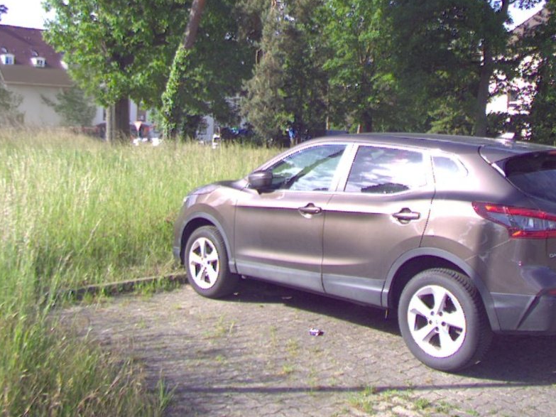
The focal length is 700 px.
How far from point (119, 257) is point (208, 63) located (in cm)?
2386

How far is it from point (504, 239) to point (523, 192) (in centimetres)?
34

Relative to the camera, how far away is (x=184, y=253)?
23.6 ft

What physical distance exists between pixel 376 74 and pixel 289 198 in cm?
5222

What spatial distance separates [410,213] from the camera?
509 centimetres

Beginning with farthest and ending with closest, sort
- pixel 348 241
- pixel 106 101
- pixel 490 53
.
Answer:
pixel 490 53 → pixel 106 101 → pixel 348 241

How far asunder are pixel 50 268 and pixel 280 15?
21544 mm

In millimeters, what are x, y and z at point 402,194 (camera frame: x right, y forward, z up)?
(915, 5256, 103)

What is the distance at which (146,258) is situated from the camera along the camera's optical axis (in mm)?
7531

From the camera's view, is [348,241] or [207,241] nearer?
[348,241]

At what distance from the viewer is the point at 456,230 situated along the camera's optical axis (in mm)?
4803

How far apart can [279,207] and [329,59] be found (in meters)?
50.2

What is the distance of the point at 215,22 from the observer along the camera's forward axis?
3515 cm

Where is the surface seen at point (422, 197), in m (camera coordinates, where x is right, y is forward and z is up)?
(1.03, 5.07, 0.08)

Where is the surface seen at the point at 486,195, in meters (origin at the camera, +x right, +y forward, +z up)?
(1.38, 4.73, 0.08)

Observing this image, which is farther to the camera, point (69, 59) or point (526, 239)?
point (69, 59)

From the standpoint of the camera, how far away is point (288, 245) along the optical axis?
6.02 m

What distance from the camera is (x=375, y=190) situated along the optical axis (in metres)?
5.88

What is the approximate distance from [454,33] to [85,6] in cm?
1946

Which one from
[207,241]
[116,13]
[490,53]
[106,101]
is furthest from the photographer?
[490,53]

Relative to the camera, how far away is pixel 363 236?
540 cm

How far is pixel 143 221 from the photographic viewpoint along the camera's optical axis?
830 centimetres

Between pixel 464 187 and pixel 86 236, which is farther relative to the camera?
pixel 86 236
